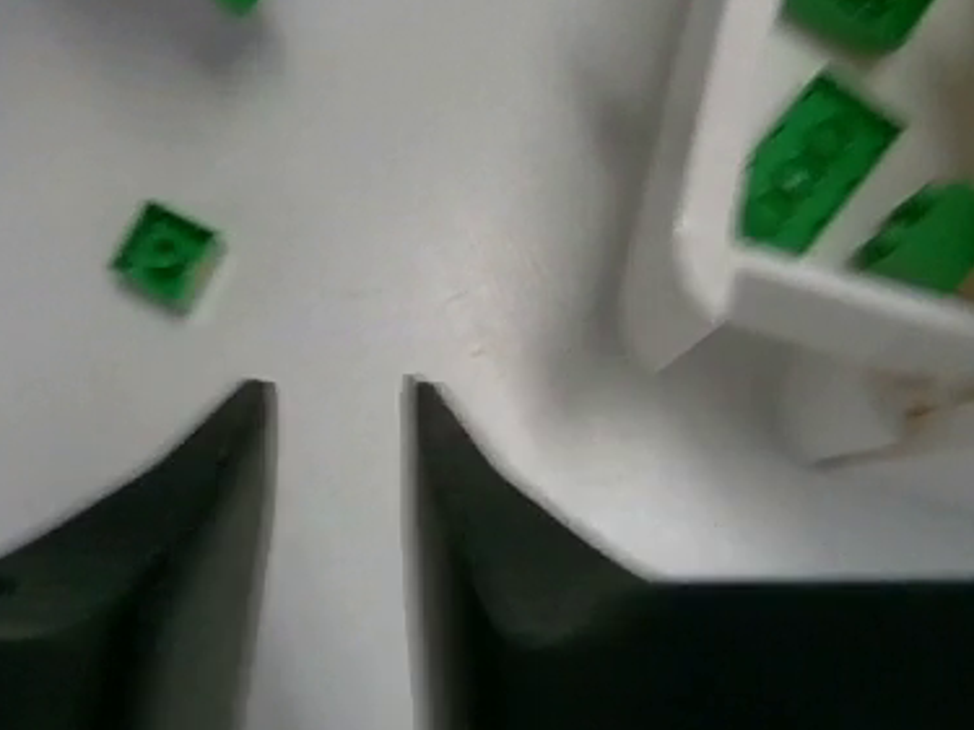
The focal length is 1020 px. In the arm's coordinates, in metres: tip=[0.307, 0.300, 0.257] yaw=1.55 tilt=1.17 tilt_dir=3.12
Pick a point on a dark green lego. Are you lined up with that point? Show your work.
Dark green lego: pixel (944, 227)
Spot straight below the gripper: (371, 520)
Gap right in the picture ≈ 0.163 m
Gap up in the picture ≈ 0.073 m
Picture right, in the arm's axes = (cos(yaw), sin(yaw)) = (cos(1.55), sin(1.55)) = (0.021, 1.000)
Picture up, in the arm's axes = (-sin(yaw), cos(yaw)) = (-1.000, 0.021)
Move = gap right × picture right + gap up × picture up = 0.163 × (0.021, 1.000) + 0.073 × (-1.000, 0.021) = (-0.070, 0.165) m
Goal = tip + move = (0.307, 0.300) + (-0.070, 0.165) = (0.237, 0.465) m
Length of the move = √((-0.070)² + 0.165²) = 0.179 m
Lined up (within 0.02 m)? 0.179 ≥ 0.02, so no
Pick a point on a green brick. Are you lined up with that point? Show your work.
Green brick: pixel (816, 154)
Spot straight below the gripper: (371, 520)
Gap right in the picture ≈ 0.138 m
Gap up in the picture ≈ 0.103 m
Picture right, in the arm's axes = (cos(yaw), sin(yaw)) = (cos(1.55), sin(1.55)) = (0.021, 1.000)
Picture up, in the arm's axes = (-sin(yaw), cos(yaw)) = (-1.000, 0.021)
Move = gap right × picture right + gap up × picture up = 0.138 × (0.021, 1.000) + 0.103 × (-1.000, 0.021) = (-0.100, 0.140) m
Goal = tip + move = (0.307, 0.300) + (-0.100, 0.140) = (0.207, 0.440) m
Length of the move = √((-0.100)² + 0.140²) = 0.172 m
Lined up (within 0.02 m)? 0.172 ≥ 0.02, so no
